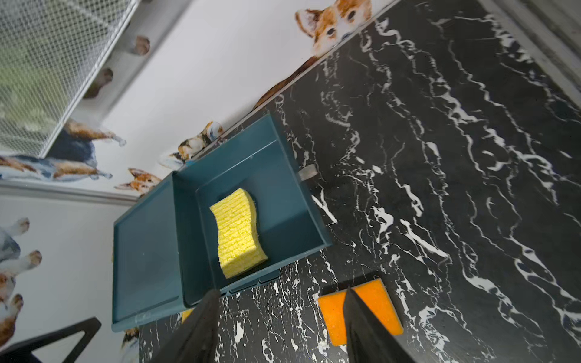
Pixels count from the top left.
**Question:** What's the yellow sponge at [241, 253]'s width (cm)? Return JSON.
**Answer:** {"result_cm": 6.1}

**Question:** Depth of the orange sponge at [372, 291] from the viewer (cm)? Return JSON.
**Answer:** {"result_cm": 32.4}

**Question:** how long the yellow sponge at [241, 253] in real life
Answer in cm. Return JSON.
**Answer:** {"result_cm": 10.8}

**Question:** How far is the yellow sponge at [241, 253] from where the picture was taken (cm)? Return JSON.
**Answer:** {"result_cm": 29.0}

